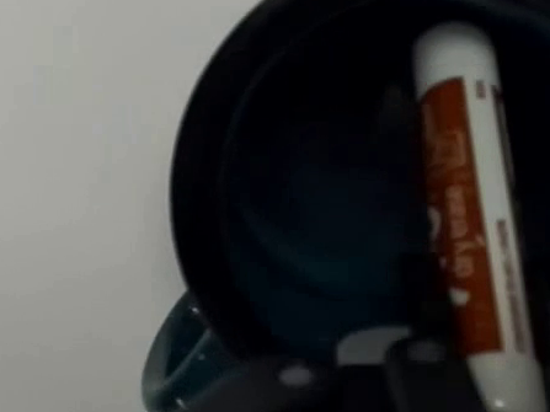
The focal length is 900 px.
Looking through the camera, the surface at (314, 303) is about 9 inches away.
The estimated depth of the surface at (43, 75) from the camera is 10 inches.
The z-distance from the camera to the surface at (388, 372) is 5 inches.
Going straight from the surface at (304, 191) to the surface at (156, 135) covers 2 inches.
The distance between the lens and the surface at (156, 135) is 10 inches.
